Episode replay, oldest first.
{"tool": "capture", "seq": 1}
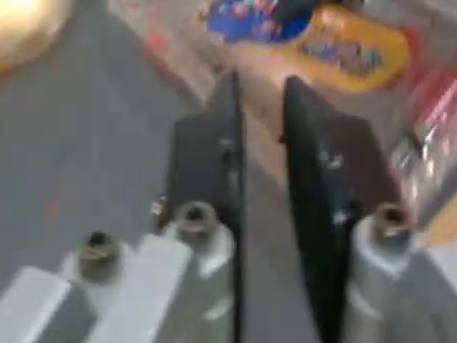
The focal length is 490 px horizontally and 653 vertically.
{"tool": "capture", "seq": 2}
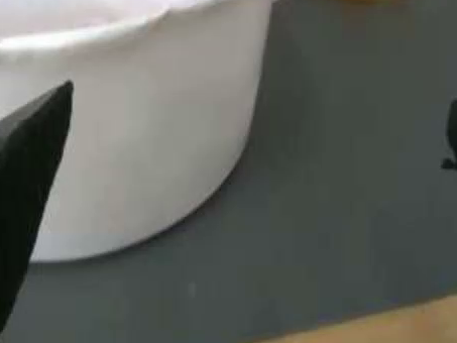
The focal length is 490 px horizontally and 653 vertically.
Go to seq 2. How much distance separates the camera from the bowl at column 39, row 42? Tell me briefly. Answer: 5.8 in.
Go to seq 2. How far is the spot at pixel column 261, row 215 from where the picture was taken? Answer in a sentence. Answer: The spot at pixel column 261, row 215 sits about 9.5 in away.
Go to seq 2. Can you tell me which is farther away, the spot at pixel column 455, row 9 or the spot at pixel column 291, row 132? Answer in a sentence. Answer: The spot at pixel column 455, row 9 is more distant.
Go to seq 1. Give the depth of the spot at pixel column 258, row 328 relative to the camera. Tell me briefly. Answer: 7.4 in from the camera.
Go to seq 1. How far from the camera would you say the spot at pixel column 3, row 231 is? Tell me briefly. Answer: Somewhere near 8.8 in.
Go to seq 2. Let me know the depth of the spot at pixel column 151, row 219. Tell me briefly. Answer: 8.5 in, roughly.
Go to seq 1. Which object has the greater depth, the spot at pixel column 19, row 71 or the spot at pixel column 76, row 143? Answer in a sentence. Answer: The spot at pixel column 19, row 71 is the farther one.
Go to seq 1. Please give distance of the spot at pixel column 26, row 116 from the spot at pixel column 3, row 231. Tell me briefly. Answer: Around 2.6 in, point to point.
